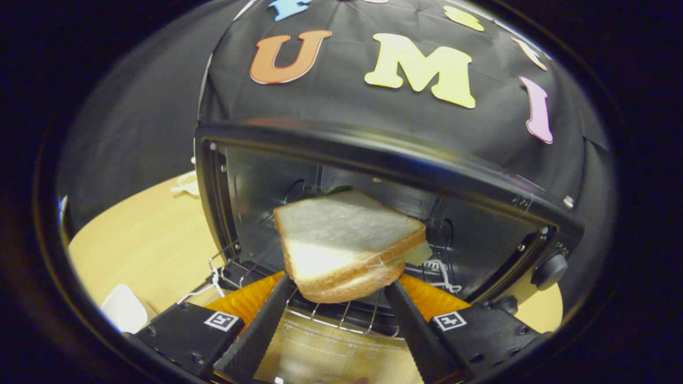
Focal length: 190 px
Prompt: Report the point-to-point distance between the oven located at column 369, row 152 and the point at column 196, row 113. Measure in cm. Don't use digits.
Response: ninety centimetres

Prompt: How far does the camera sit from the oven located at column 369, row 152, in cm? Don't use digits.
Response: eight centimetres

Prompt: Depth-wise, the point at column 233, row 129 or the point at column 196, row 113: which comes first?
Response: the point at column 233, row 129

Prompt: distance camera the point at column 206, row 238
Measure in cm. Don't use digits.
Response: twenty-four centimetres

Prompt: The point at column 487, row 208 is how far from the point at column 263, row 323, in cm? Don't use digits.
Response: thirteen centimetres

